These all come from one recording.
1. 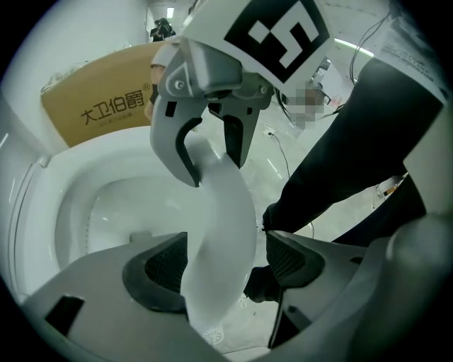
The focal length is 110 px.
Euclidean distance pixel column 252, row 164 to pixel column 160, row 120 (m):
0.759
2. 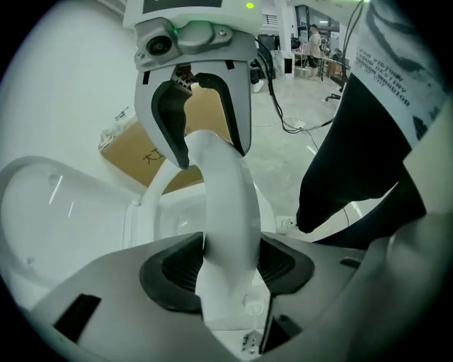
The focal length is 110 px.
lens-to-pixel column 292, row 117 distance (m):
1.088
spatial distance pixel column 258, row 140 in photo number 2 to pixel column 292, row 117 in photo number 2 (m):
0.603
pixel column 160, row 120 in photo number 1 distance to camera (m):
0.084
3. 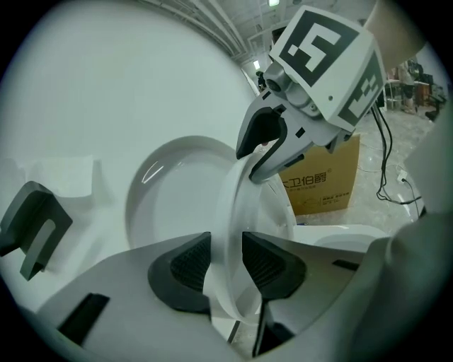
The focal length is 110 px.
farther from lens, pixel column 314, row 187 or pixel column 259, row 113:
pixel column 314, row 187
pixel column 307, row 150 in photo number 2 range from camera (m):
0.832
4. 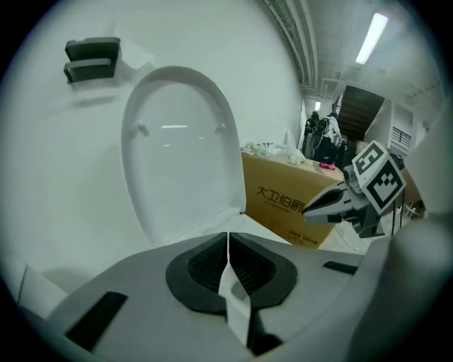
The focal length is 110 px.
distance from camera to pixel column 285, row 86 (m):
1.237
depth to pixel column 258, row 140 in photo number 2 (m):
1.031
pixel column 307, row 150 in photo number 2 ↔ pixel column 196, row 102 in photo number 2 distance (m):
0.966
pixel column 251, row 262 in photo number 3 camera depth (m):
0.078
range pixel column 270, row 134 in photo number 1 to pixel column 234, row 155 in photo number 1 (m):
1.177
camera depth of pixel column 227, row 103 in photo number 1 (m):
0.101
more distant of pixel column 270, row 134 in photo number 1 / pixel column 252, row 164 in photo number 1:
pixel column 270, row 134 in photo number 1
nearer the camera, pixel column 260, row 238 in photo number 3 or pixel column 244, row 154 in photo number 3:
pixel column 260, row 238 in photo number 3
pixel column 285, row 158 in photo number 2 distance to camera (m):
0.856
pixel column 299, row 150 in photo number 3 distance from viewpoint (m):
0.090
